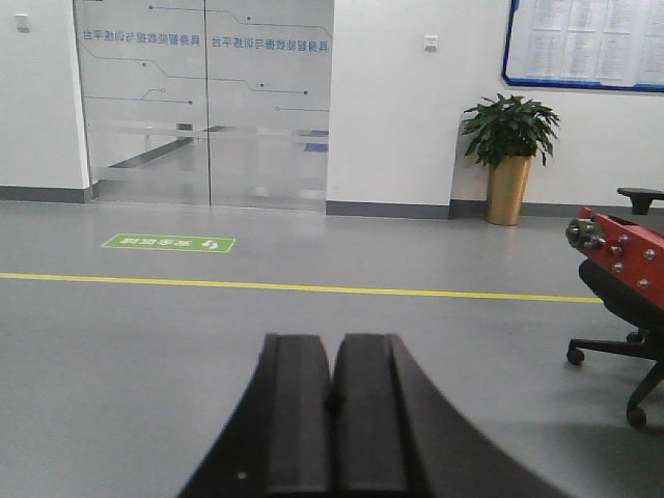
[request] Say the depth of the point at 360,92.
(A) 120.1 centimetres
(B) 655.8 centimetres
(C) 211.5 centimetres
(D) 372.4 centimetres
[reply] D
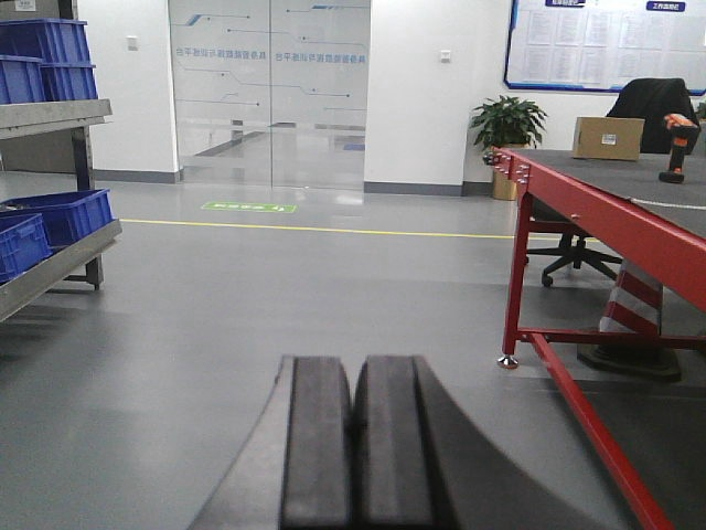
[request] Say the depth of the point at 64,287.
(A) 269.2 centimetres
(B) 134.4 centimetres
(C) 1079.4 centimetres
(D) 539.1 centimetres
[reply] A
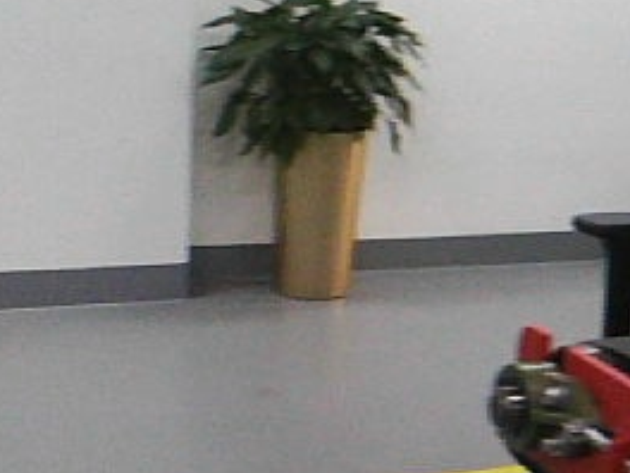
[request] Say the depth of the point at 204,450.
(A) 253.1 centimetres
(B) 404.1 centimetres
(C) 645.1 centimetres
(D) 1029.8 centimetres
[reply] A
